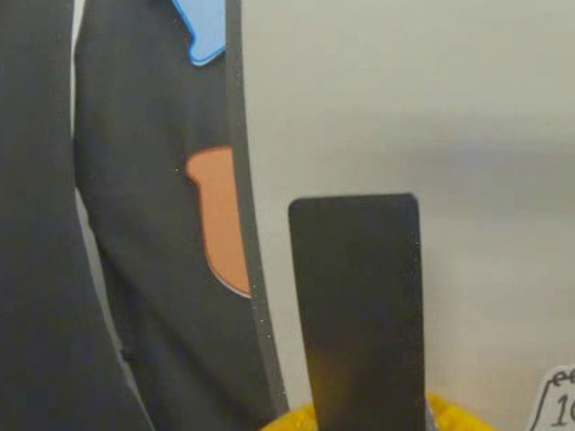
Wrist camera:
Q: How far would I have to move to get from the surface at [49, 227] to the door handle located at [359, 358] in a straight line?
A: ~953 millimeters.
Q: Say the depth of the door handle located at [359, 358].
A: ~108 millimeters.
Q: For this image, determine the depth of the surface at [49, 227].
A: ~893 millimeters.
Q: what is distance of the surface at [169, 172] to the camera
A: ~898 millimeters.
Q: depth of the surface at [535, 29]
A: ~118 millimeters.
Q: What's the distance to the surface at [68, 43] from the camera position?
A: ~953 millimeters.
Q: Compute the depth of the surface at [478, 160] in camera coordinates.
A: ~131 millimeters.
Q: depth of the surface at [63, 264]
A: ~903 millimeters.
